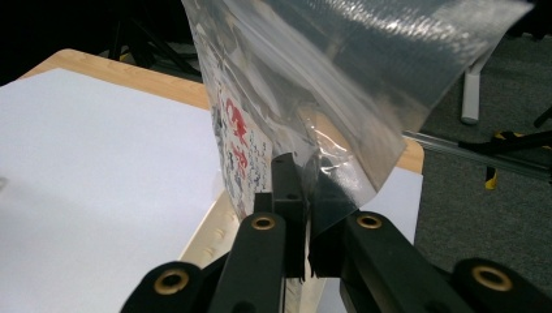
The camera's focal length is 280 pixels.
camera range to the spot at pixel (425, 198): 1103 mm
Distance (the spot at pixel (539, 155), the spot at pixel (440, 251)): 683 mm
less depth (the spot at pixel (113, 296) vs the spot at pixel (501, 164)): the spot at pixel (113, 296)
farther from lens, the spot at pixel (129, 222) or the spot at pixel (440, 251): the spot at pixel (440, 251)
distance camera to the spot at pixel (539, 155): 1203 mm
measured depth of the spot at pixel (507, 99): 1416 mm
